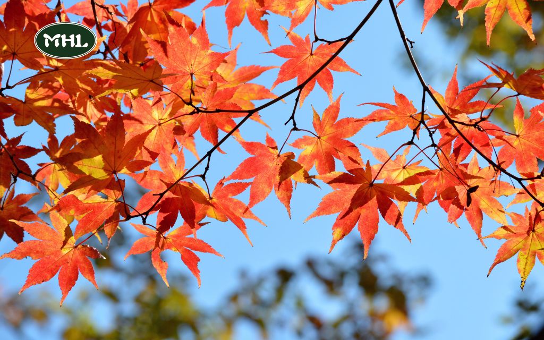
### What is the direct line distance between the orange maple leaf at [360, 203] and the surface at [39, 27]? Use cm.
about 28.0 centimeters

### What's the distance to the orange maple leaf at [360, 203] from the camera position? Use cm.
about 39.4 centimeters

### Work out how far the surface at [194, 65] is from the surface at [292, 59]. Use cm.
about 8.6 centimeters

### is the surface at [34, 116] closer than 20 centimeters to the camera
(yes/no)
no

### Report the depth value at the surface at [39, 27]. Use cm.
about 44.1 centimeters

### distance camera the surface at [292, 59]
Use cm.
about 45.9 centimeters

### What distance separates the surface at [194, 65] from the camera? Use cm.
about 41.7 centimeters

